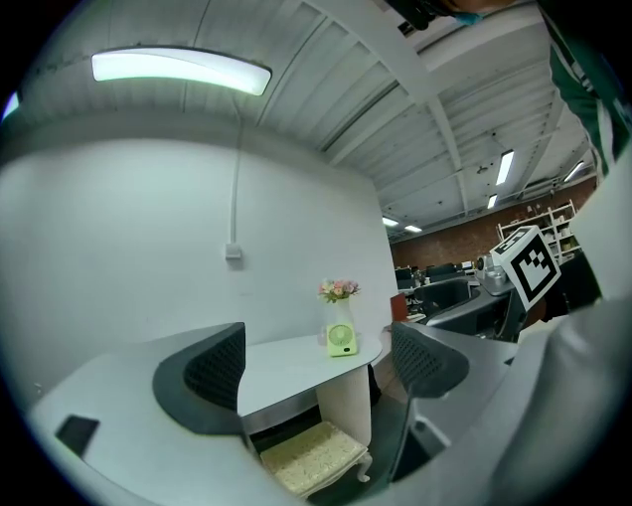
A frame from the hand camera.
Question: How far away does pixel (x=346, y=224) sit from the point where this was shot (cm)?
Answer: 157.4 centimeters

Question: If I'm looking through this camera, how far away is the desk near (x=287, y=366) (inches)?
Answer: 21.8 inches

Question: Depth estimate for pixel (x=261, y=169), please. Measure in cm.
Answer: 111.2 centimeters

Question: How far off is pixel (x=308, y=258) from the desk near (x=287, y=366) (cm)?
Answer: 78.1 centimeters

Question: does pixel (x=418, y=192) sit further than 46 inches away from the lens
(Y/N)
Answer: Y

